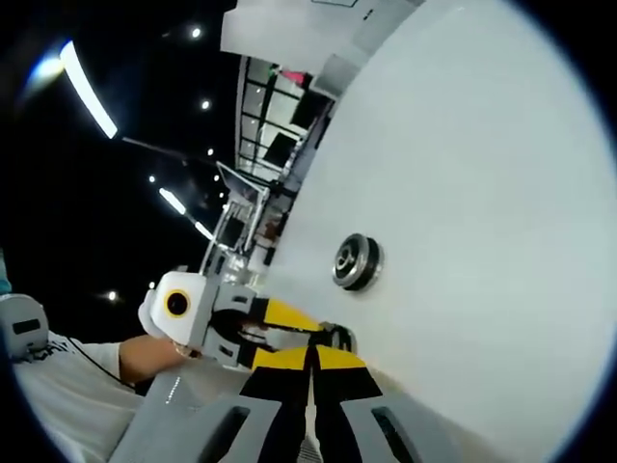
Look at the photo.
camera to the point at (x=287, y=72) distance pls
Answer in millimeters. approximately 1718 mm
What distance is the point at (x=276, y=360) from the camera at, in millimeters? approximately 81 mm
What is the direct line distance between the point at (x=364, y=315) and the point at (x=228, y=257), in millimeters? approximately 5565 mm
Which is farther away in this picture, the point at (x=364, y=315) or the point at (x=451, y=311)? the point at (x=364, y=315)
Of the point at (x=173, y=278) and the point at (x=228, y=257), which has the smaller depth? the point at (x=173, y=278)
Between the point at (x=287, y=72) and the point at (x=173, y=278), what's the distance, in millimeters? approximately 2573 mm
